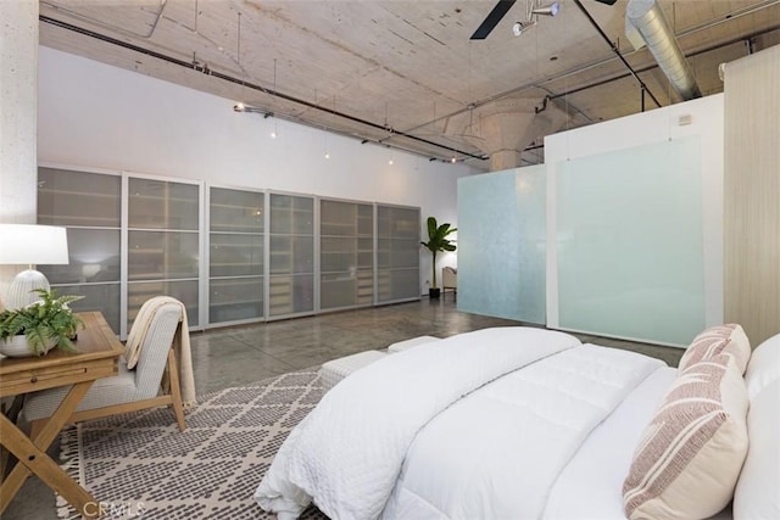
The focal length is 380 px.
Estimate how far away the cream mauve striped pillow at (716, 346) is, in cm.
149.4
